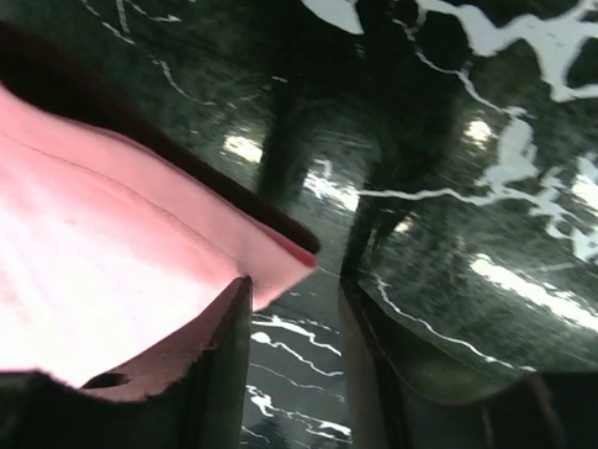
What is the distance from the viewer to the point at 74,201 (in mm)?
137

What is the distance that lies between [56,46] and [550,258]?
13.3 cm

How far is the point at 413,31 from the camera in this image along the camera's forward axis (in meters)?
0.093

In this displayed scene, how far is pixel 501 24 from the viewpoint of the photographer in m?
0.089

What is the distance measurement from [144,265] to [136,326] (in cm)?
3.8

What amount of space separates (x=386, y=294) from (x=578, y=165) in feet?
0.217

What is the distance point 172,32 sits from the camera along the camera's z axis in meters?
0.101

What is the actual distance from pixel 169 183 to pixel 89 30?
0.041 metres

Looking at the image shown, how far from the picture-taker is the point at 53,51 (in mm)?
109

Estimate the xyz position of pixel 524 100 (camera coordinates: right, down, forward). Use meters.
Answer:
(0.046, -0.025, 0.099)

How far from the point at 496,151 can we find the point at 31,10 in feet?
0.348

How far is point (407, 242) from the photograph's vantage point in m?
0.133

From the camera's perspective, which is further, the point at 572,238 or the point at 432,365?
the point at 572,238

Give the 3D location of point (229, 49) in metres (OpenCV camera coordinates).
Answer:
(-0.015, -0.037, 0.102)

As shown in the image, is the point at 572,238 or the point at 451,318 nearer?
the point at 572,238

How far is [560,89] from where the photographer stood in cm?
9.6

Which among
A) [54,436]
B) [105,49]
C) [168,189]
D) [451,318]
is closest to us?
[54,436]

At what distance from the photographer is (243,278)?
14.8 cm

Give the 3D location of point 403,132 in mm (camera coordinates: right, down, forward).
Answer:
(24, -21, 109)

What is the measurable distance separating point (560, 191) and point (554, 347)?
6.8cm

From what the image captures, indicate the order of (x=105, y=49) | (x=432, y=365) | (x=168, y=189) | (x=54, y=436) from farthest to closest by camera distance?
(x=168, y=189), (x=105, y=49), (x=432, y=365), (x=54, y=436)

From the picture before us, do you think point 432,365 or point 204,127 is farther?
point 204,127

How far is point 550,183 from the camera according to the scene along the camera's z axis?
0.368ft
